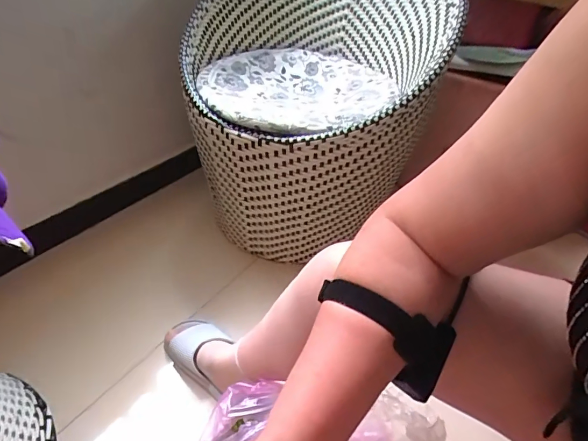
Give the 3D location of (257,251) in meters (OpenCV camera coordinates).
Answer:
(-0.093, 0.081, 1.026)

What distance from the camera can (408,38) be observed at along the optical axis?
3.064 feet

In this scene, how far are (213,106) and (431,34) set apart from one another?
19.43 inches

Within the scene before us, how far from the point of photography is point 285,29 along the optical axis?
1.07m

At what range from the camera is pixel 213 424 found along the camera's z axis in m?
0.59

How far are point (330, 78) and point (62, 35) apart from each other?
2.094ft

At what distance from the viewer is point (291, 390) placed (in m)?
0.29

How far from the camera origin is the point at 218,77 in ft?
3.03

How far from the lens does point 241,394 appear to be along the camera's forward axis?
59.9 centimetres

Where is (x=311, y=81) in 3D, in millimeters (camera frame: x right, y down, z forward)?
(44, -358, 1026)

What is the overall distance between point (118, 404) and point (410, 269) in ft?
4.69

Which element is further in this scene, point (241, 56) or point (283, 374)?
point (241, 56)

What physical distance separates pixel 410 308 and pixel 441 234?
0.06 meters

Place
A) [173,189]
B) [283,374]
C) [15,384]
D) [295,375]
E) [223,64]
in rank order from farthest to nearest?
[173,189]
[223,64]
[15,384]
[283,374]
[295,375]

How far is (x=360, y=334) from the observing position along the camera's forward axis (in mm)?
301

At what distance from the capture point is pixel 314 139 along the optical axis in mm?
743

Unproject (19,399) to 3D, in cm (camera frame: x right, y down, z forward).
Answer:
(-44.3, 28.8, 64.3)

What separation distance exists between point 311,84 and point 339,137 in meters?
0.35

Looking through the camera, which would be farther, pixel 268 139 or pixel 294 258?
pixel 294 258

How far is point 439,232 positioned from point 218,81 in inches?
29.38

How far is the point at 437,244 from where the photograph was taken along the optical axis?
1.014 feet

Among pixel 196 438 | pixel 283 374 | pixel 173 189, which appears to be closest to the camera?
pixel 283 374

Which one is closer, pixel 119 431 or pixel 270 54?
pixel 270 54
